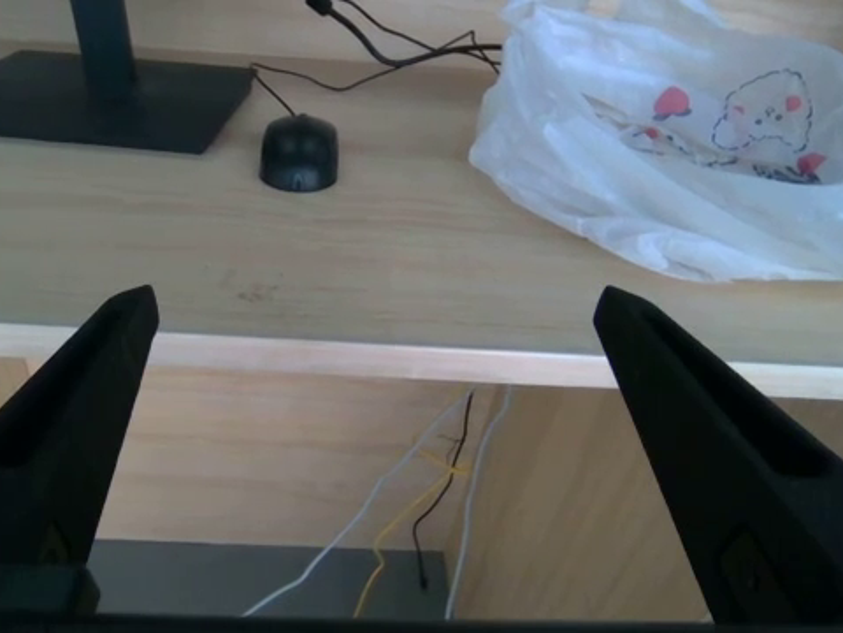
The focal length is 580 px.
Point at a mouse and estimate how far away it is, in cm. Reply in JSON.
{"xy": [301, 138], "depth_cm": 34.5}
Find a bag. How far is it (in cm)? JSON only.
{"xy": [692, 138], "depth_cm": 43.7}
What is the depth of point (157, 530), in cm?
105.7
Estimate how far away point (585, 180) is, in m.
0.300
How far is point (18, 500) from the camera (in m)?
0.075
